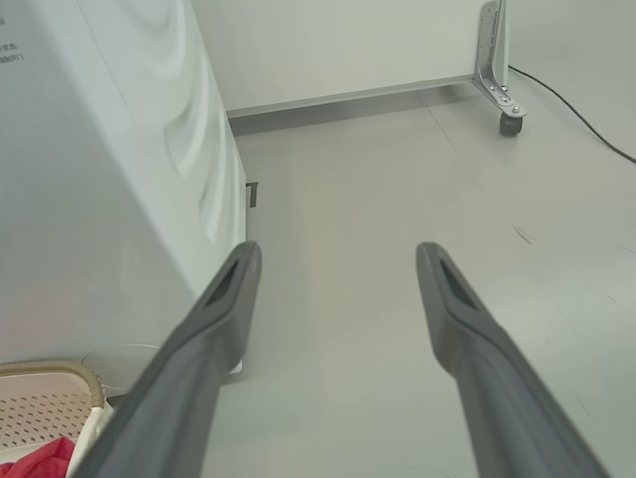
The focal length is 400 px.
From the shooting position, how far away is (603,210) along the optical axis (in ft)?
2.05

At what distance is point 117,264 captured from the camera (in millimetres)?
321

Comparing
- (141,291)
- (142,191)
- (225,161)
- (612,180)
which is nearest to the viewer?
(142,191)

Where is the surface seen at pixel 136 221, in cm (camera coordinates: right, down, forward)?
(-13.4, -1.3, 29.4)

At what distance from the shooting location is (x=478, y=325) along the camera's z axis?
0.08 metres

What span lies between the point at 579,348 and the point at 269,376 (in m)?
0.37

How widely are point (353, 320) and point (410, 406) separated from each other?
0.13 metres

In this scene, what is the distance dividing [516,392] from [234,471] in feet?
1.42

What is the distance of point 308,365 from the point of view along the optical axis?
1.632 ft

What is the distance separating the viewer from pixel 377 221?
2.182ft

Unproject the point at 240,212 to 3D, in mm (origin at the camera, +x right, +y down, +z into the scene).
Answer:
(-127, -45, 654)

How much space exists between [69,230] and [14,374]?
0.647ft

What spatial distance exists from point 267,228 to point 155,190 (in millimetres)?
381

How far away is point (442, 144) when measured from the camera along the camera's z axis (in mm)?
806

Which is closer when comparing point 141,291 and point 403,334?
point 141,291

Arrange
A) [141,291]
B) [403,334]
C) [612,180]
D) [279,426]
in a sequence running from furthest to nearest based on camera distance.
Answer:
[612,180] > [403,334] > [279,426] > [141,291]

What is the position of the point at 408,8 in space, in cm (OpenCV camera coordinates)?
(17.5, -44.5, 74.0)

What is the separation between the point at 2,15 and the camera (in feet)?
0.62

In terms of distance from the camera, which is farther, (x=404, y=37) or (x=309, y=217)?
(x=404, y=37)

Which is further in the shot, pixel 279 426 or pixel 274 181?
pixel 274 181

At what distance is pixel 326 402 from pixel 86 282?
0.28m

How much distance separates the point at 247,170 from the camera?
0.81 m

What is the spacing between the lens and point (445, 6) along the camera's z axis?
29.28 inches
